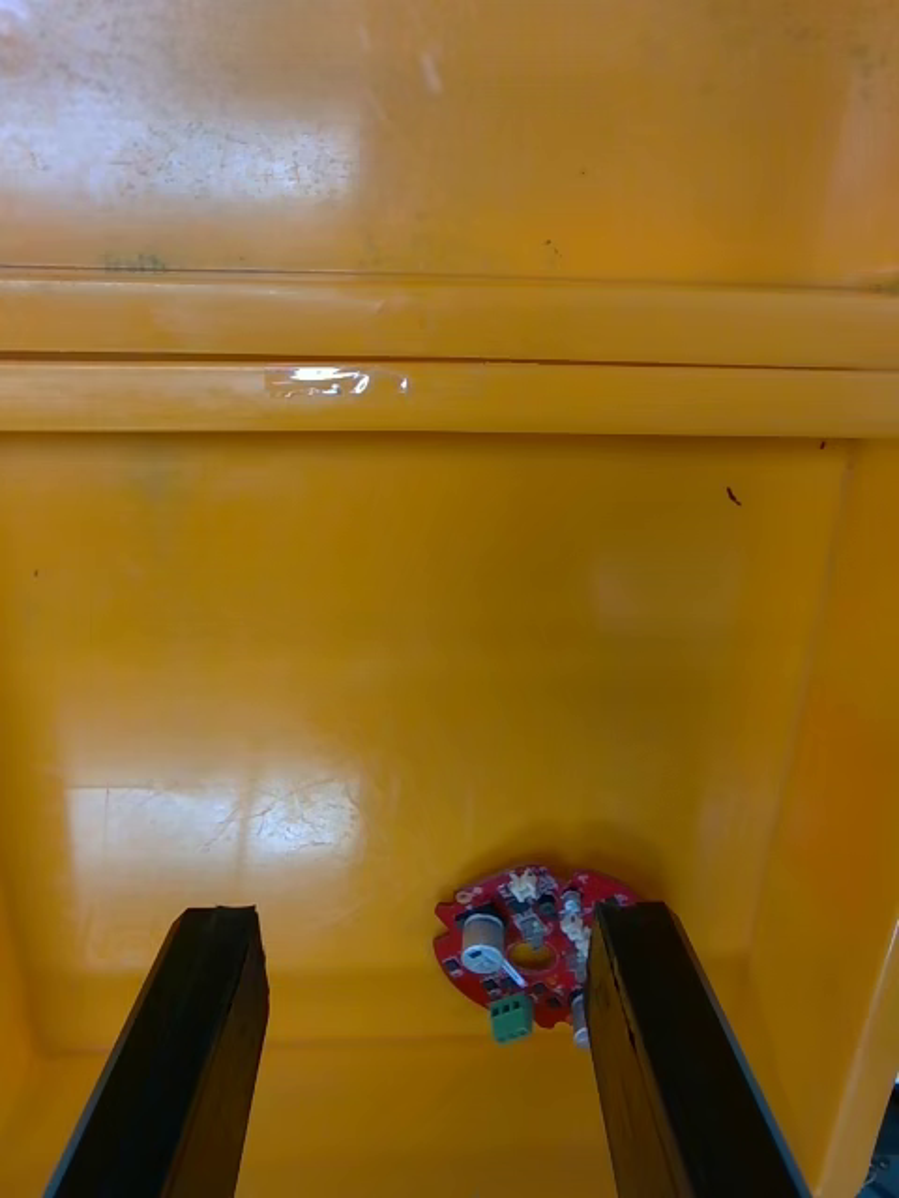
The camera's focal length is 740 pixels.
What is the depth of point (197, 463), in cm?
22.9
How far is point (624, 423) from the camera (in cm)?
16.7
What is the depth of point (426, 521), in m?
0.24
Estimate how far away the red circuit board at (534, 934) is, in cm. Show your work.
Actual span ≈ 5.6 cm
Endpoints: (458, 891), (576, 958)
Span in the image = √((576 - 458)² + (958 - 891)²) = 136 px
Distance from the camera = focal length · actual span / span in the image = 740 · 5.6 / 136 = 30.5 cm
